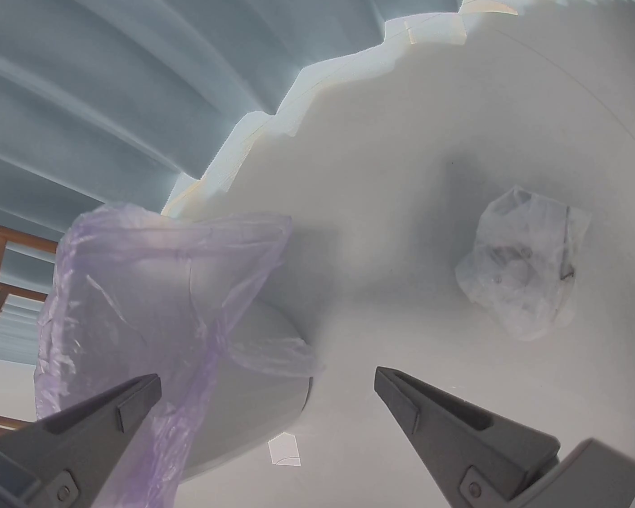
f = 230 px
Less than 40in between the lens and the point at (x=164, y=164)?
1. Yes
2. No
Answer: 1
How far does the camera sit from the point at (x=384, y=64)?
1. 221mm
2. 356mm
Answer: 2
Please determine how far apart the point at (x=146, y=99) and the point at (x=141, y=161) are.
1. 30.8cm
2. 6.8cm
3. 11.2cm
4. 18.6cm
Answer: 4
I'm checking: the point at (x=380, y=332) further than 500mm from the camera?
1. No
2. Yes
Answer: 1
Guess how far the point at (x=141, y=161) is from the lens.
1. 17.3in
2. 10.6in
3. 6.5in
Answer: 1
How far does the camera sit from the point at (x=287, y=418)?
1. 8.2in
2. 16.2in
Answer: 1
